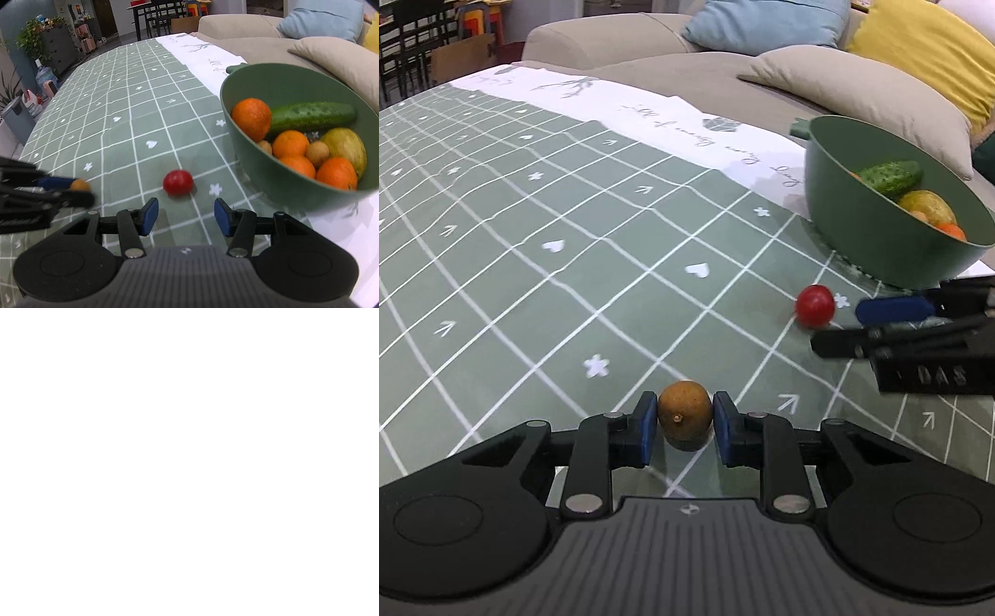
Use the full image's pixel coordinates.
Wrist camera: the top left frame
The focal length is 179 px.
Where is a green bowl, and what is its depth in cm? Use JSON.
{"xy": [294, 189], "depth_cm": 9.8}
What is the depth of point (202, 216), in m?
0.163
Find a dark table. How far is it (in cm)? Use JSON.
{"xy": [137, 24], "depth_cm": 227.8}
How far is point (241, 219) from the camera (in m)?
0.086
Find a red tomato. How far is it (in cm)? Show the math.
Pixel: (178, 182)
Opposite edges: (162, 183), (193, 183)
Size in the image = 193 - 162 = 31 px
Real size ≈ 3.0 cm
Depth = focal length * real size / size in the image = 179 * 3.0 / 31 = 17.3 cm
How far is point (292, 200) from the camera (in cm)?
11.1
